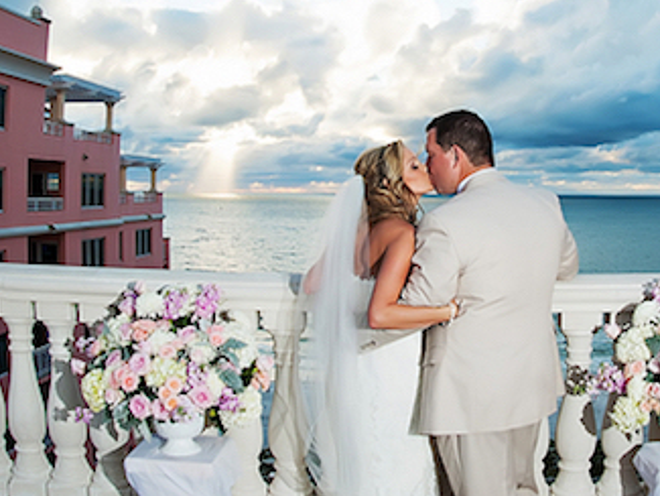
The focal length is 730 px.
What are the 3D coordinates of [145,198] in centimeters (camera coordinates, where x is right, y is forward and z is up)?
(-1018, 4529, 328)

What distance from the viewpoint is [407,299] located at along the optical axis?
297 cm

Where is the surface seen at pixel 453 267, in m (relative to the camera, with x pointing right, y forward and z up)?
(0.52, 2.89, -0.06)

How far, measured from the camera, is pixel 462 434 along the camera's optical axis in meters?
3.09

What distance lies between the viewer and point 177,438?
3483 millimetres

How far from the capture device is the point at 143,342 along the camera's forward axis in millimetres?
3355

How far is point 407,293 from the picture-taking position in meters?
2.97

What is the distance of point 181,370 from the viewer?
3354 mm

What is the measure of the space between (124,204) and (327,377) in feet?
134

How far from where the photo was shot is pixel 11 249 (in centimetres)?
3036

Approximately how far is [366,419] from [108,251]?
3732 centimetres

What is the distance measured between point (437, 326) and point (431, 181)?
615 mm

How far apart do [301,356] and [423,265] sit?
87 cm

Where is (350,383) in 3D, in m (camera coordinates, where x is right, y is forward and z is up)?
(0.13, 3.24, -0.55)

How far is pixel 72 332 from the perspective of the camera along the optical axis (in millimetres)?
3795

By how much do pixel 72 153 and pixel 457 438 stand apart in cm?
3388

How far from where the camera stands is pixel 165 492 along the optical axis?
3.48 meters

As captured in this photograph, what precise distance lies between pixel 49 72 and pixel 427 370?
30925 mm
